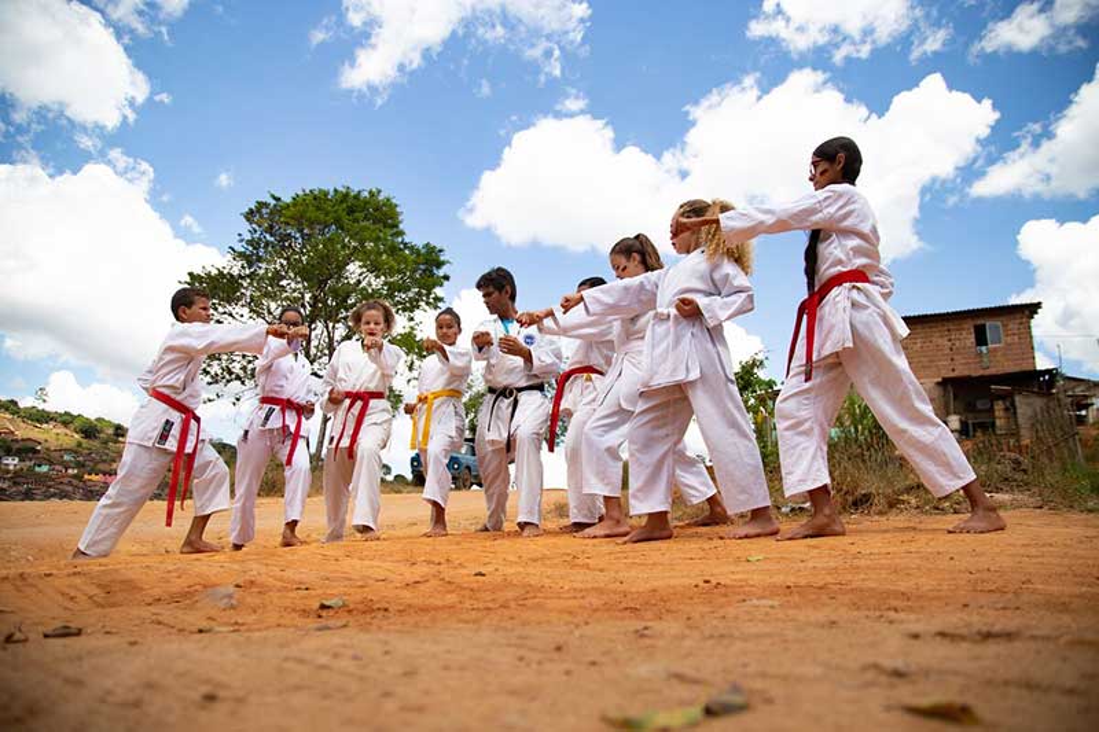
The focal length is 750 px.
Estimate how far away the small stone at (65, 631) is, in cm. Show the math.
Edges: (42, 633), (83, 630)
True span ≈ 12.3 cm
Span in pixels = sqrt((83 - 42)^2 + (633 - 630)^2) = 41 px
Depth = focal length * true span / span in pixels = 750 * 12.3 / 41 = 225.0 cm
